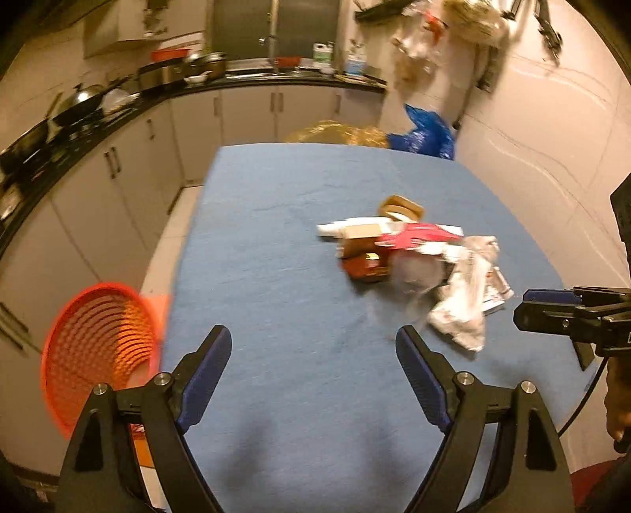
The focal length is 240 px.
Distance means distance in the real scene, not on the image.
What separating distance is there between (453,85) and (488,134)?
0.978 ft

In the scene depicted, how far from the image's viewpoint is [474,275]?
230 mm

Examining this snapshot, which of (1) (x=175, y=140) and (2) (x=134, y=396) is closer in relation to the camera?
(2) (x=134, y=396)

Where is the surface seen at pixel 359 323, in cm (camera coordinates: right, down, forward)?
(4.7, 6.3, 23.8)

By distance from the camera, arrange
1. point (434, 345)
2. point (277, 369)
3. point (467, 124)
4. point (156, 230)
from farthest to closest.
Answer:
point (156, 230), point (467, 124), point (434, 345), point (277, 369)

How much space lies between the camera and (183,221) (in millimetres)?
1375

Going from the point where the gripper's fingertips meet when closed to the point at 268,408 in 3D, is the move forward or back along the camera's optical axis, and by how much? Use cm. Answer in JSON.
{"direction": "forward", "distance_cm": 4.2}

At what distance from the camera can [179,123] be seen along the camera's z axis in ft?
4.066

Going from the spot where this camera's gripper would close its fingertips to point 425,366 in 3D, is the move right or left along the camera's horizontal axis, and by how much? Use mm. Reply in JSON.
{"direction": "right", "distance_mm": 43}

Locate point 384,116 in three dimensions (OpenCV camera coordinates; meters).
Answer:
(0.473, -0.966, 1.350)

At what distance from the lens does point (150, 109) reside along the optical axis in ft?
2.978

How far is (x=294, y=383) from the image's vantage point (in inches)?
7.51

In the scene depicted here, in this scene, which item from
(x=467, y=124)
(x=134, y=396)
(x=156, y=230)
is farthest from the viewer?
(x=156, y=230)

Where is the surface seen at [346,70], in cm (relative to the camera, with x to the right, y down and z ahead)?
(26.3, -149.2, 143.3)

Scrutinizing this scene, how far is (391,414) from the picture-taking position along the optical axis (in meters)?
0.175

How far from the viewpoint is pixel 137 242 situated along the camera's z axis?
0.983 m

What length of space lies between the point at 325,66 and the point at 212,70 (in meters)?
0.884

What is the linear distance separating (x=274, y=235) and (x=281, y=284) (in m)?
0.078

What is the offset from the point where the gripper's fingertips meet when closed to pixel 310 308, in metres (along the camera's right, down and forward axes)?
(-0.003, 0.012, 0.114)

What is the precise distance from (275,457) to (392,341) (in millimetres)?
157

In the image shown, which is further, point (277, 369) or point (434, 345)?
point (434, 345)

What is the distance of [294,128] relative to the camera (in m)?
1.434

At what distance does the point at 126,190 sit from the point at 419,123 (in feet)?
4.496

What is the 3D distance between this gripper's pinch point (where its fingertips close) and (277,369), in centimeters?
9.6

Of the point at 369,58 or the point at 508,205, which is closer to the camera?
the point at 508,205

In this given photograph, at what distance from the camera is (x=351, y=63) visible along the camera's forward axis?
1380 millimetres

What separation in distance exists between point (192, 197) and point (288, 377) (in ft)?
5.562
